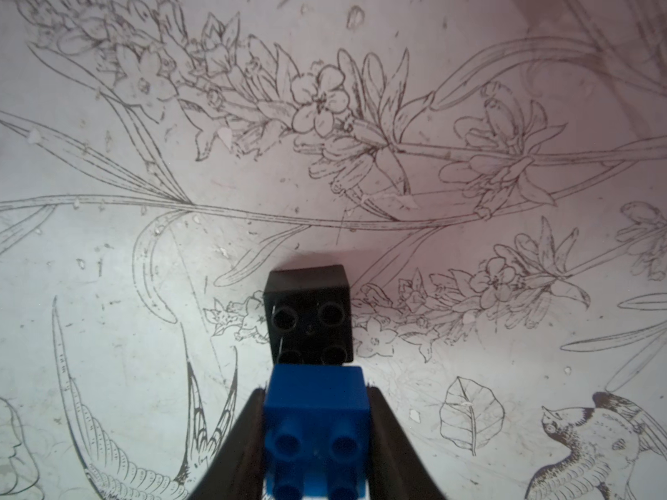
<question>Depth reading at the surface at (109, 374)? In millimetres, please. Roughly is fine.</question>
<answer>127 mm.</answer>
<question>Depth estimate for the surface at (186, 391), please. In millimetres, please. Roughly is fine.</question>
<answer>133 mm.</answer>
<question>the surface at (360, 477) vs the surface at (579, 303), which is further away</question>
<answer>The surface at (579, 303).</answer>
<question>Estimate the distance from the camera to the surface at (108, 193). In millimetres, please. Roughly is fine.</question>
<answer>103 mm.</answer>
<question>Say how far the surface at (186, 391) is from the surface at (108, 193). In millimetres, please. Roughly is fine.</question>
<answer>91 mm.</answer>
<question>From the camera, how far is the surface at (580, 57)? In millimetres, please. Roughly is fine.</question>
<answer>104 mm.</answer>
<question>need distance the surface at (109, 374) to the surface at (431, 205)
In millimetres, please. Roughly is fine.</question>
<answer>162 mm.</answer>
